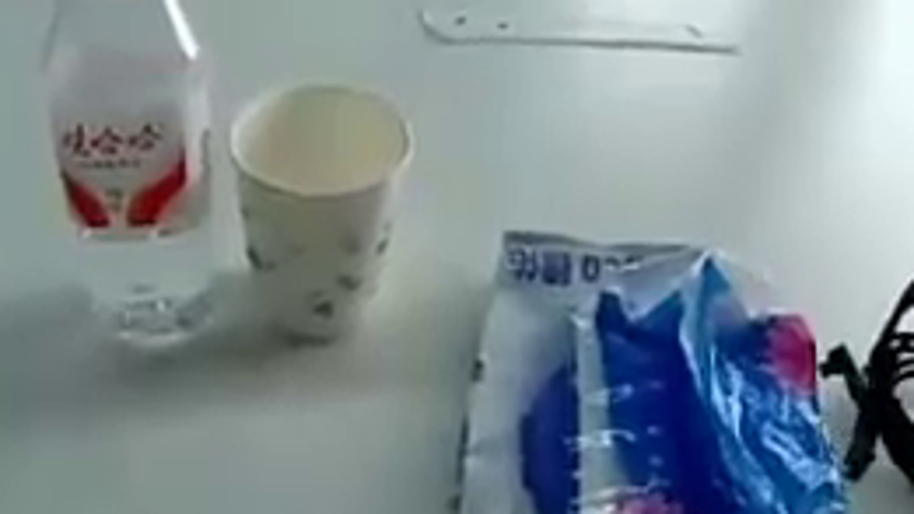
If this photo were mirrored left to right, would the bottle at (124, 68) end up on the left half?
no
Splitting the image with a vertical line between the bottle at (124, 68) and the cup, is the cup in the right or left part?
right
If you index the photo as a matrix with rows counted from the top, does the cup sit in an earlier row than the bottle at (124, 68)?
no
If objects were handed over in order from the top of the image to the bottom, which of the cup or the bottle at (124, 68) would be handed over last?
the cup
